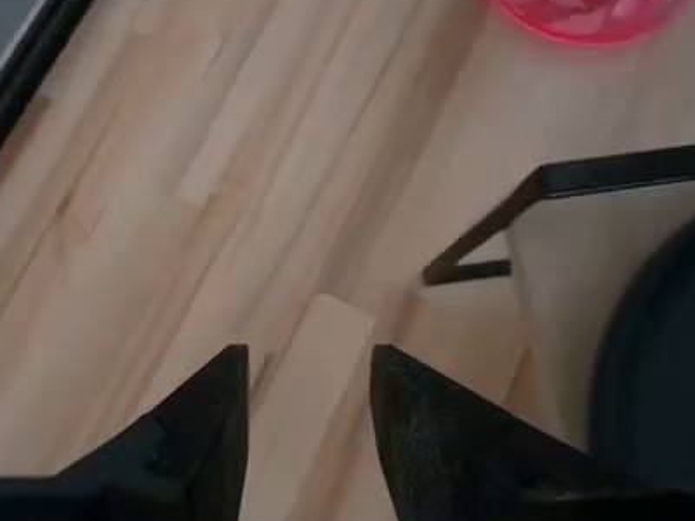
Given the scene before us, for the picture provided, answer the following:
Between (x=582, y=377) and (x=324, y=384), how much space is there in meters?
0.18

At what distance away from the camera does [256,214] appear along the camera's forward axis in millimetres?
385

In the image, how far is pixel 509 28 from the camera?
1.444ft

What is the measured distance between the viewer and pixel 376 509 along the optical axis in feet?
1.13

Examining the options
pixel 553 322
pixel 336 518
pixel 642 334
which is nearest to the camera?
pixel 642 334

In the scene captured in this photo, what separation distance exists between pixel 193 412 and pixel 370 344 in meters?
0.30

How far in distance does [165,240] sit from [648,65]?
0.37 m

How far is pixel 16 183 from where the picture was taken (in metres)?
0.38

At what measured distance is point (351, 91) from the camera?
0.41 m

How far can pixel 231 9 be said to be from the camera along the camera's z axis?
42.5 cm

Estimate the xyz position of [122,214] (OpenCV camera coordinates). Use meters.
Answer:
(-0.157, -0.032, 0.376)

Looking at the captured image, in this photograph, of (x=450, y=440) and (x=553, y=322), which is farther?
(x=553, y=322)

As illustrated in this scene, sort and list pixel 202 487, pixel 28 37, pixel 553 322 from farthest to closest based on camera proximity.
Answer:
pixel 28 37
pixel 553 322
pixel 202 487

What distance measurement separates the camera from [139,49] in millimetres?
410

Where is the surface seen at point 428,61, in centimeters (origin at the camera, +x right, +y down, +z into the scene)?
(5.7, -14.5, 42.7)

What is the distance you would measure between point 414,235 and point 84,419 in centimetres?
25.0

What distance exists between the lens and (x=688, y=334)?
20.3 cm

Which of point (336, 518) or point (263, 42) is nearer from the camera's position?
point (336, 518)

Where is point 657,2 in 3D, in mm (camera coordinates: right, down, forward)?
(225, -190, 454)

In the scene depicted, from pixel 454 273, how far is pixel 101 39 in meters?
0.31

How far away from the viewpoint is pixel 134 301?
36.2cm

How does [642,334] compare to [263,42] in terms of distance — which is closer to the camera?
[642,334]

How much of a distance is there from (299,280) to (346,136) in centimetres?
11.0
